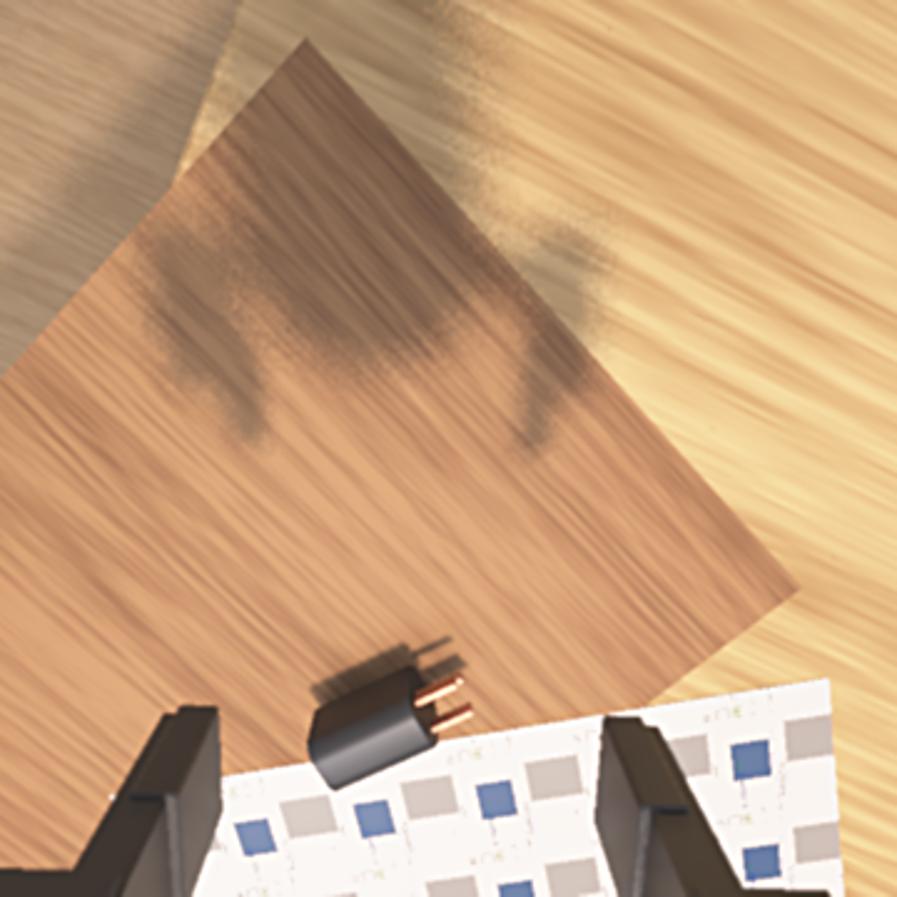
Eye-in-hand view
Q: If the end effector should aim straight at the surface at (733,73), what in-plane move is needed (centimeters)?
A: right: 10.1 centimetres and up: 16.2 centimetres
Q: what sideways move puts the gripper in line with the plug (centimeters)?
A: left: 1.2 centimetres
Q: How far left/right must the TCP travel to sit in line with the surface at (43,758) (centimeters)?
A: left: 15.4 centimetres
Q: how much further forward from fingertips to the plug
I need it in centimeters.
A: 10.0 centimetres
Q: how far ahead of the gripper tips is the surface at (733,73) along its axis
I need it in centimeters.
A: 12.0 centimetres
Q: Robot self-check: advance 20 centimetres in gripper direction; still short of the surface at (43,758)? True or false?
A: false
